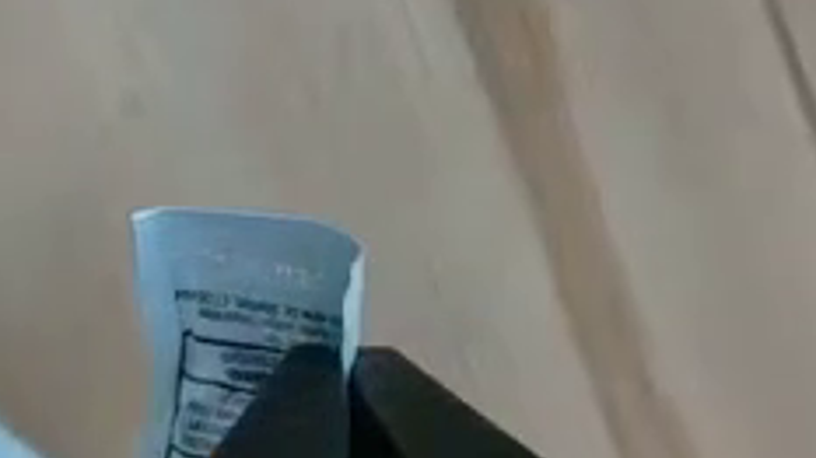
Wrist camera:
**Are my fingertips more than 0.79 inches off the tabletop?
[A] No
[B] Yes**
B

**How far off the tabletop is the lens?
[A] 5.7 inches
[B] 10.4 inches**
A

